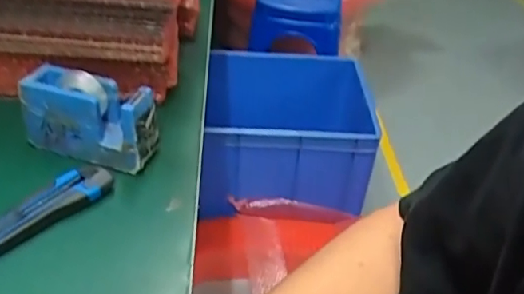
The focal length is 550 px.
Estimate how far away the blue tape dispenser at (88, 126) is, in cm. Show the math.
Edge pixels: (19, 100), (159, 135)
Real size ≈ 15.0 cm
Size in pixels = sqrt((159 - 19)^2 + (135 - 100)^2) = 144 px
Distance from the camera = focal length * real size / size in pixels = 550 * 15.0 / 144 = 57.3 cm
